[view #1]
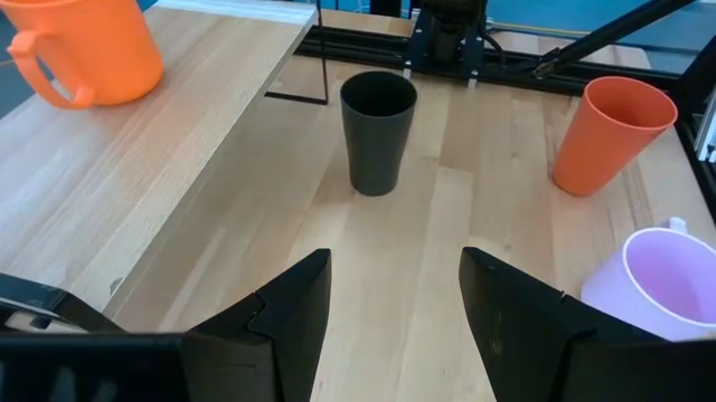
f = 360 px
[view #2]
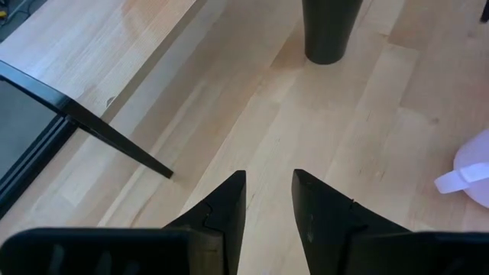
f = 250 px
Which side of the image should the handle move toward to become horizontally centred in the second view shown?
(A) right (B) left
B
